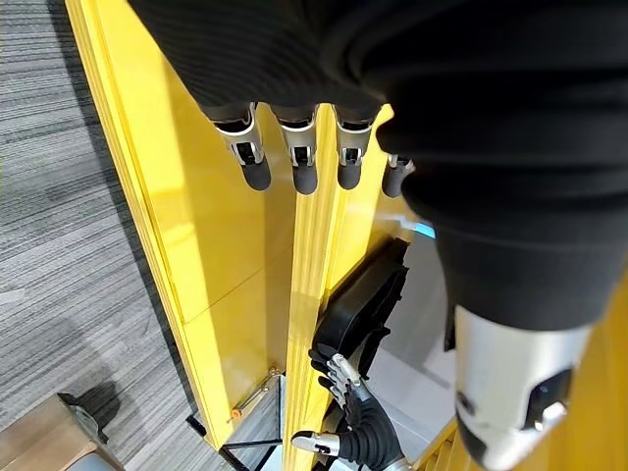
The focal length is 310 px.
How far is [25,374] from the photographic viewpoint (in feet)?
2.093

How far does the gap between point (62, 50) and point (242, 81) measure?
0.597 metres

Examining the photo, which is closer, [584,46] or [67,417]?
[584,46]

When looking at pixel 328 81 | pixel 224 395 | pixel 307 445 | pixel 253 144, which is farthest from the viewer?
pixel 224 395

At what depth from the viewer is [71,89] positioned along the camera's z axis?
1.634 feet

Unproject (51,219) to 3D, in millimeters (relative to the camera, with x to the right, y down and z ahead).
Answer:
(-487, -63, 560)

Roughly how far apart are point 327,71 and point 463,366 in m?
0.077

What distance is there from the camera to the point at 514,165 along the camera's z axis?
50 mm

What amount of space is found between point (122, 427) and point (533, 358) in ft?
3.934

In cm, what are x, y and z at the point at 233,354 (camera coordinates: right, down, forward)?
(-27.5, 31.0, 95.8)

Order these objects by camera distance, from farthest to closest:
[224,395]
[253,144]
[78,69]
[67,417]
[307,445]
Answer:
[224,395] → [67,417] → [78,69] → [307,445] → [253,144]

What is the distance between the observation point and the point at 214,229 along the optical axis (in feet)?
2.156

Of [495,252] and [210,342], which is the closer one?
[495,252]

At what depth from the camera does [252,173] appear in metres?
0.154

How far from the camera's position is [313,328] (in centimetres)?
38.5

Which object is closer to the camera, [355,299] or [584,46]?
[584,46]

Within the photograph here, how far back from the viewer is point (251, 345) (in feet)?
3.399

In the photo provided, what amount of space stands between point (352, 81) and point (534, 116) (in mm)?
35

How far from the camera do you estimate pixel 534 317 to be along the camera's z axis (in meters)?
0.061

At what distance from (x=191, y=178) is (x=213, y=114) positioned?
496mm

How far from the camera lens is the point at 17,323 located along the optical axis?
0.587 m

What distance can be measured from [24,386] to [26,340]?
4.55 inches

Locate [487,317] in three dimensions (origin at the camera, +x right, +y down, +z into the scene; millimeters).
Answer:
(35, 13, 66)
